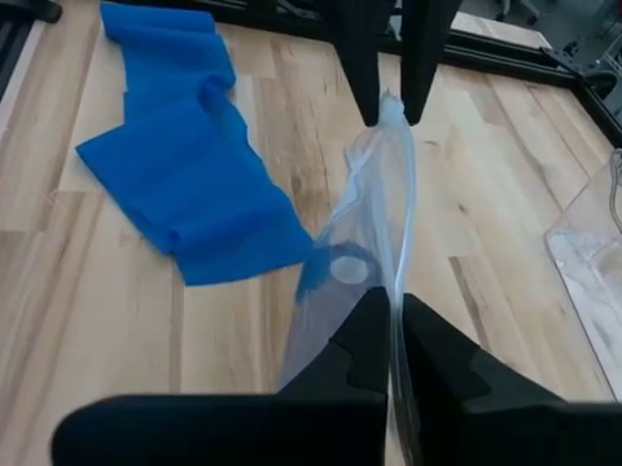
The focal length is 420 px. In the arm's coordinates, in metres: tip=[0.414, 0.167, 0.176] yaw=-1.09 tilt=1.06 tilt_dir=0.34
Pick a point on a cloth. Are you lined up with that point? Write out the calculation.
Cloth: at (176, 166)
Going straight down, the gripper lands at: (296, 454)
Offset right in the picture ≈ -0.116 m
Offset up in the picture ≈ 0.196 m
Picture right, in the arm's axes = (cos(yaw), sin(yaw)) = (cos(-1.09), sin(-1.09)) = (0.462, -0.887)
Picture up, in the arm's axes = (-sin(yaw), cos(yaw)) = (0.887, 0.462)
Move = offset right × picture right + offset up × picture up = -0.116 × (0.462, -0.887) + 0.196 × (0.887, 0.462) = (0.120, 0.193) m
Target = tip + move = (0.414, 0.167) + (0.120, 0.193) = (0.534, 0.360) m
Length of the move = √(0.120² + 0.193²) = 0.227 m
Lined up (within 0.02 m)? 0.227 ≥ 0.02, so no
